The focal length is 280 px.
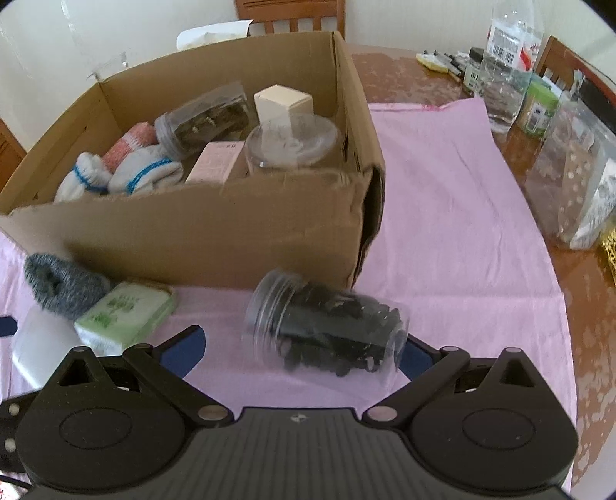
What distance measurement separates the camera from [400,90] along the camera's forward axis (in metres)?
0.336

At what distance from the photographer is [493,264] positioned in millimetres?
187

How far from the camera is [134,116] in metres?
0.284

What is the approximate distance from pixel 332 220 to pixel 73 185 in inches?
8.88

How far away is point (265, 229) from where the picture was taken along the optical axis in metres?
0.125

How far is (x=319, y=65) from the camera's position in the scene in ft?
0.778

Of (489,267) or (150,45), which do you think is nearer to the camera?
(489,267)

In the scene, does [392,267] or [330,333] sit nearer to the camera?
[330,333]

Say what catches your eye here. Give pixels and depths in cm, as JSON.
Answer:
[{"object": "pens", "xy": [446, 62], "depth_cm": 38.9}]

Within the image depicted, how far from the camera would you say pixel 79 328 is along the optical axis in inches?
5.69

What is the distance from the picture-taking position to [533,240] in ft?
0.633

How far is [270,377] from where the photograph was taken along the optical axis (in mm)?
164

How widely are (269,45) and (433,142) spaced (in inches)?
7.74

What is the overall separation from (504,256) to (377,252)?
11.1 cm

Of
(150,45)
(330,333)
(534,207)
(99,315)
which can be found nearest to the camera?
(330,333)

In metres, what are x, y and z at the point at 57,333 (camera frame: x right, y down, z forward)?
(-0.219, 0.064, 0.187)

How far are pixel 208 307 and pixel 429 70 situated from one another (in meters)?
0.517

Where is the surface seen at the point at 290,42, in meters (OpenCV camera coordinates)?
(-0.007, -0.213, 0.217)
